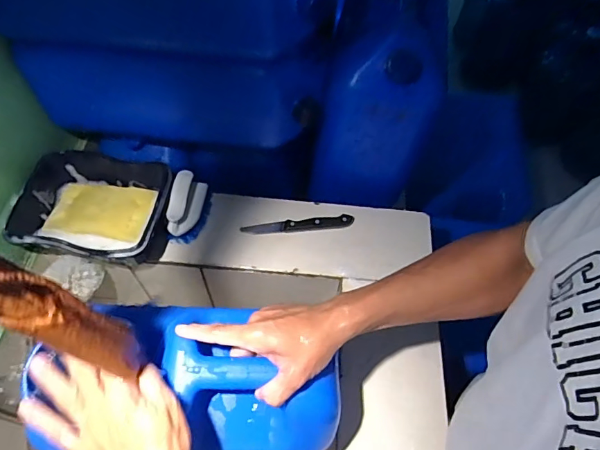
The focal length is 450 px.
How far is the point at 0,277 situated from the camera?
0.248 meters

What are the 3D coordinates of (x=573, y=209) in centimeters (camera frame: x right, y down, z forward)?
(22.8, -1.3, 37.1)

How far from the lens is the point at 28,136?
68.8cm

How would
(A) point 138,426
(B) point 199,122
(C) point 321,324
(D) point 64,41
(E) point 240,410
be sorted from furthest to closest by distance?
(B) point 199,122, (D) point 64,41, (E) point 240,410, (C) point 321,324, (A) point 138,426

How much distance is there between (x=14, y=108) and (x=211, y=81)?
0.954 ft

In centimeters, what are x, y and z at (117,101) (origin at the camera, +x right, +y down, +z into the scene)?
(-26.7, -18.1, 65.0)

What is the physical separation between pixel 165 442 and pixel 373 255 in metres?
0.430

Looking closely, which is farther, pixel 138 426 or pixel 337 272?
pixel 337 272

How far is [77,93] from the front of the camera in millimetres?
640

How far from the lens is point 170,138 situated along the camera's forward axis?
0.714 metres

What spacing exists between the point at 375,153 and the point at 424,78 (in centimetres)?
14.0

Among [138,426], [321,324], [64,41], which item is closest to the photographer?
[138,426]

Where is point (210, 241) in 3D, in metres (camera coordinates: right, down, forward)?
(-0.141, 0.027, 0.704)

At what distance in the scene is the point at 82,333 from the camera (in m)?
0.315

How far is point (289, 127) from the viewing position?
672 mm

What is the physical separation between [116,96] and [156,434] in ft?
1.567

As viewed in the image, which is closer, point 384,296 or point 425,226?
point 384,296

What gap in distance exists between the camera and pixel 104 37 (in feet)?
1.846

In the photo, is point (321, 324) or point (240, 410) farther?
point (240, 410)

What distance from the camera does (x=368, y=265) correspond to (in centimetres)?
69.6

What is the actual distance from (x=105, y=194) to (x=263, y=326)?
1.359 feet

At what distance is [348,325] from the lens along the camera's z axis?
1.409ft

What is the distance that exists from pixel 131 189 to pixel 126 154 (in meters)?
0.097
